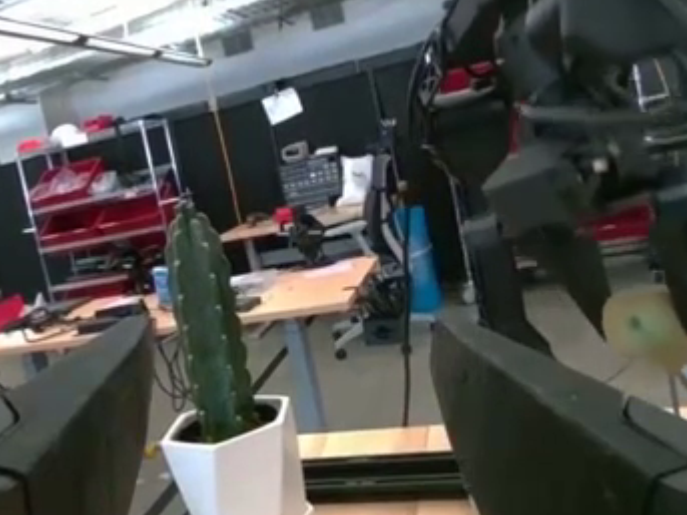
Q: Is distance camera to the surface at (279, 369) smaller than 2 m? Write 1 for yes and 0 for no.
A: 0
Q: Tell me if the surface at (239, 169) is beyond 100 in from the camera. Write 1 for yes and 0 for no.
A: 1
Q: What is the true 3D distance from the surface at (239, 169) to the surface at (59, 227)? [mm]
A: 1519 mm
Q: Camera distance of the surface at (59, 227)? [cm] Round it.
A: 487 cm
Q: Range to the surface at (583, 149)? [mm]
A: 379 mm
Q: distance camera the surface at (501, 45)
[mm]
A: 427 mm
